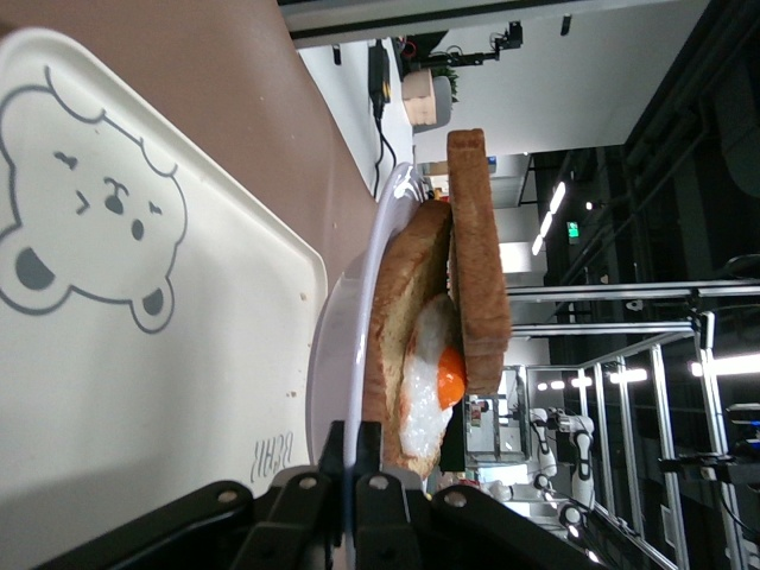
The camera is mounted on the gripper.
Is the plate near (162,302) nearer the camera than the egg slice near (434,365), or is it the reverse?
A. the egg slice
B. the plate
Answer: A. the egg slice
